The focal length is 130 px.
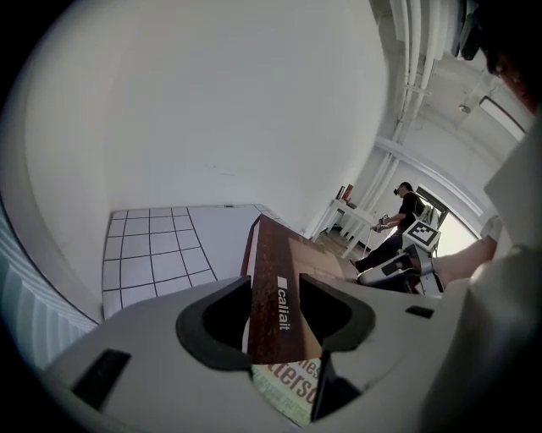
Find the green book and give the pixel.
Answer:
(288,388)

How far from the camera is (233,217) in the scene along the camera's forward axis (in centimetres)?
45.2

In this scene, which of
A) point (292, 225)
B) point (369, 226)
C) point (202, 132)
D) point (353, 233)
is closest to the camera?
point (202, 132)

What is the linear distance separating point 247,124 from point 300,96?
0.279 m

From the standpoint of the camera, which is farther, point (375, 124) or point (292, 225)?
point (375, 124)

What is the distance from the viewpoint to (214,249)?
0.300m

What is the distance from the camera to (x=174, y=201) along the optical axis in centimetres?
35.4

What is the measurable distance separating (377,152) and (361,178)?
0.605 meters

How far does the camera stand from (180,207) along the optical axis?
37.1cm

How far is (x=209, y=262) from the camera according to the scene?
0.264 meters

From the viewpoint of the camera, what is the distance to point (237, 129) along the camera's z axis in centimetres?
36.4

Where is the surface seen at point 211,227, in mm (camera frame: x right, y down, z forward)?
(-184, 41, 361)

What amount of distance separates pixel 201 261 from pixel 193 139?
1.067 feet

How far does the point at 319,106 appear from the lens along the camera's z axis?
20.12 inches

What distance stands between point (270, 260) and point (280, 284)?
0.024 metres

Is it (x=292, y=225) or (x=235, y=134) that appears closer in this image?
(x=235, y=134)

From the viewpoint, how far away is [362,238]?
7.661ft

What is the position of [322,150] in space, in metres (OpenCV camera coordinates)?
(0.325, -0.418, 0.761)
